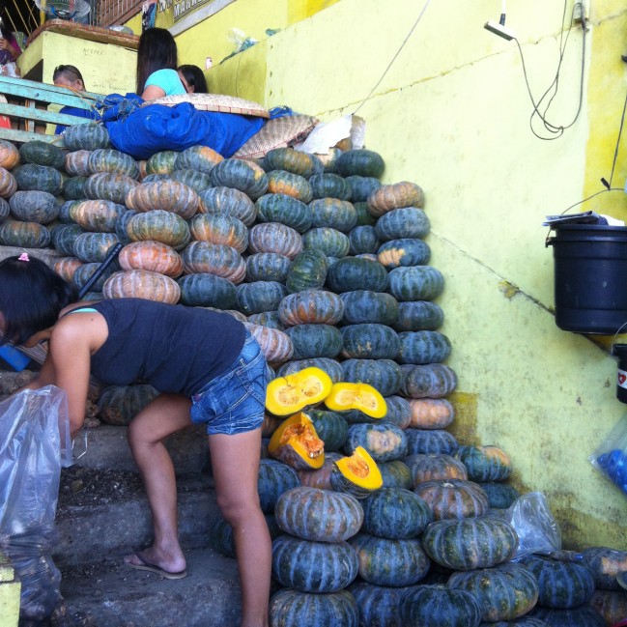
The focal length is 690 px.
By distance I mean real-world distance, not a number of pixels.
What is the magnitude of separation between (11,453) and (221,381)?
31.4 inches

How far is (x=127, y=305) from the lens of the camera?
8.50 feet

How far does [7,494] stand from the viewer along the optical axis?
92.1 inches

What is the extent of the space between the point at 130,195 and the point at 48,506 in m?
3.11

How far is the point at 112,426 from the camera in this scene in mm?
3844

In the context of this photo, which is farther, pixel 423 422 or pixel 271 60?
pixel 271 60

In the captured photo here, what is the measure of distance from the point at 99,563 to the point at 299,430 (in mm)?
1257

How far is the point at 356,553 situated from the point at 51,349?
1.81 m

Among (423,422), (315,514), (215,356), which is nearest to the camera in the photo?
(215,356)

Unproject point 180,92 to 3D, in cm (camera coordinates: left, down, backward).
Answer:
(129, -214, -663)

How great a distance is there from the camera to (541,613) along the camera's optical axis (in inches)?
131

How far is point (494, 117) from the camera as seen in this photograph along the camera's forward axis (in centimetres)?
490

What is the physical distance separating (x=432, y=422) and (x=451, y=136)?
2.17 metres

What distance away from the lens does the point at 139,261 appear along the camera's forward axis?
4.56m

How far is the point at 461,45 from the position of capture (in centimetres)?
525

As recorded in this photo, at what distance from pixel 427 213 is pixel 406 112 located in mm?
941

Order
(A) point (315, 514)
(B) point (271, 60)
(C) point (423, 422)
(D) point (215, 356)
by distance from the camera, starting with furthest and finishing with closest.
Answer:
(B) point (271, 60) → (C) point (423, 422) → (A) point (315, 514) → (D) point (215, 356)

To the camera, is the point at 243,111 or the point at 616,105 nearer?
the point at 616,105

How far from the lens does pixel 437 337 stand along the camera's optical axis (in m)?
4.92

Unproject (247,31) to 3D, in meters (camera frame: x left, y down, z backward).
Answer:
(0.76, -3.27, -7.96)

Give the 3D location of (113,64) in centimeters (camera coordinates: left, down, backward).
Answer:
(265, -330, -909)

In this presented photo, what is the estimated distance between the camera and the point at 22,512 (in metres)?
2.38

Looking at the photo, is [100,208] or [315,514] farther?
[100,208]
